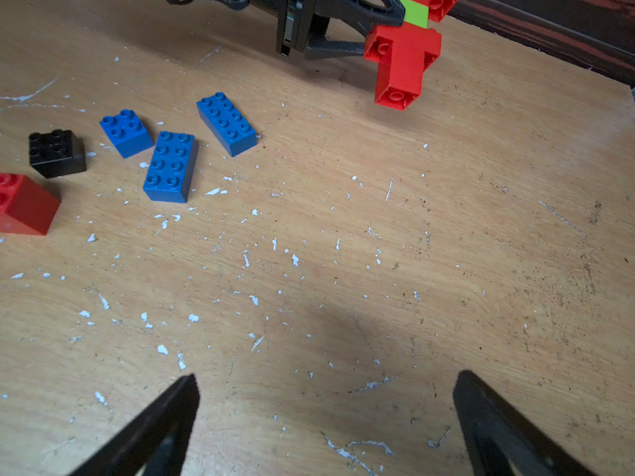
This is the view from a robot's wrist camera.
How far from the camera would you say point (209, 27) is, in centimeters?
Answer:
35.8
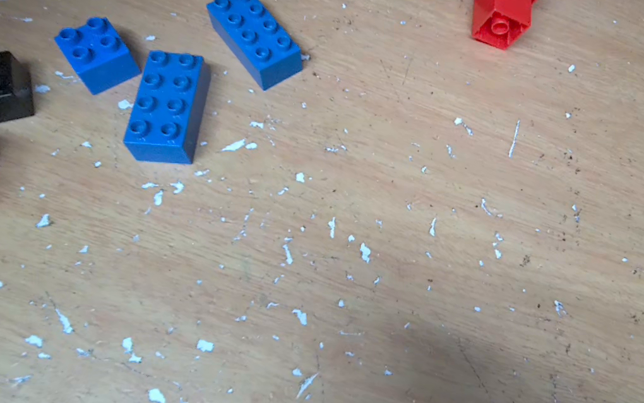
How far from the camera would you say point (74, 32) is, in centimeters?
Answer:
29.1
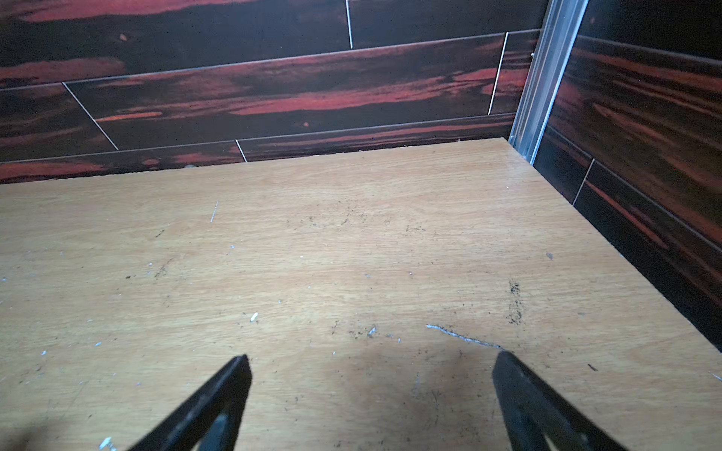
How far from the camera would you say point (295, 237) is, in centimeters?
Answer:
30.4
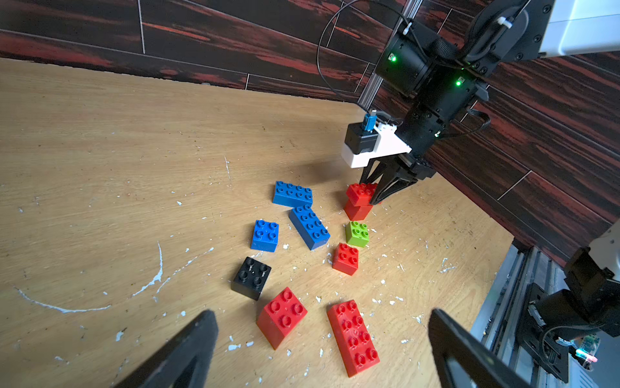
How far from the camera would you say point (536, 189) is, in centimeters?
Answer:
57.6
